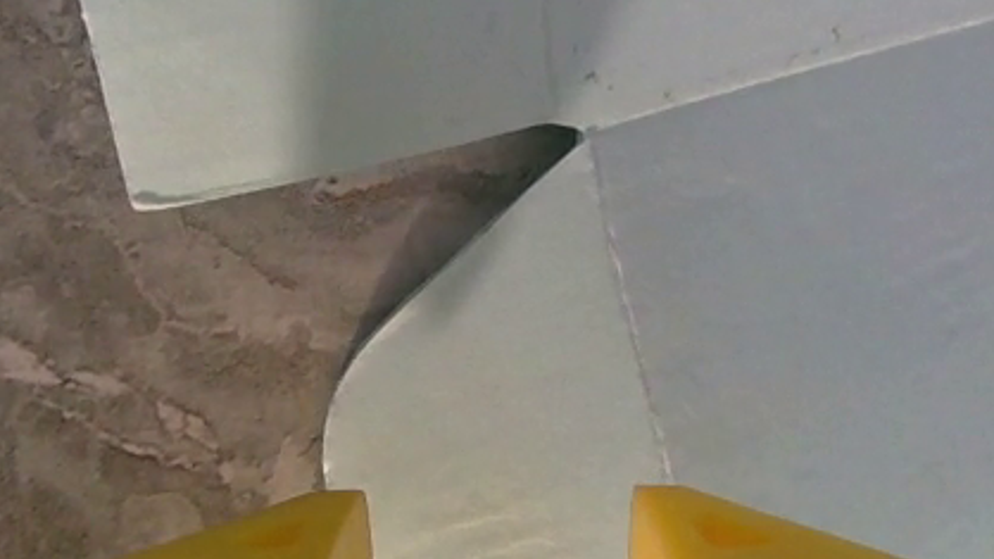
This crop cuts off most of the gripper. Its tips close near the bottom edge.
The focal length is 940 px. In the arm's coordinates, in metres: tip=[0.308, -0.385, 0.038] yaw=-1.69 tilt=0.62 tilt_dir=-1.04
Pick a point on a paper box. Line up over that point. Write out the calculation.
Paper box: pixel (498, 405)
Going straight down, the gripper lands at: (420, 479)
Error right in the picture ~ 0.010 m
Error up in the picture ~ 0.007 m
Picture right, in the arm's axes = (cos(yaw), sin(yaw)) = (cos(-1.69), sin(-1.69)) = (-0.119, -0.993)
Picture up, in the arm's axes = (-sin(yaw), cos(yaw)) = (0.993, -0.119)
Move = error right * picture right + error up * picture up = 0.010 * (-0.119, -0.993) + 0.007 * (0.993, -0.119) = (0.006, -0.011) m
Target = tip + move = (0.308, -0.385) + (0.006, -0.011) = (0.314, -0.396) m
Length of the move = sqrt(0.006**2 + (-0.011)**2) = 0.013 m
Lined up already (within 0.02 m)? 0.013 < 0.02, so yes
